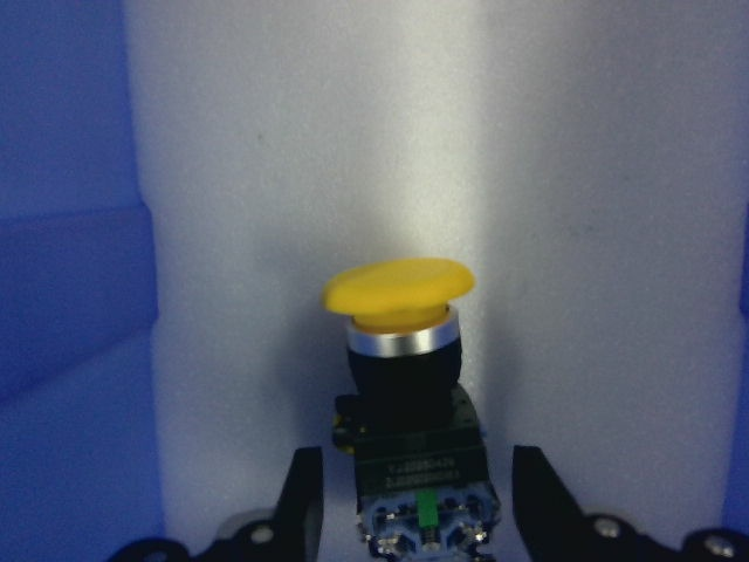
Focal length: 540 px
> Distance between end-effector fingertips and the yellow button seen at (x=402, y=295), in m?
About 0.06 m.
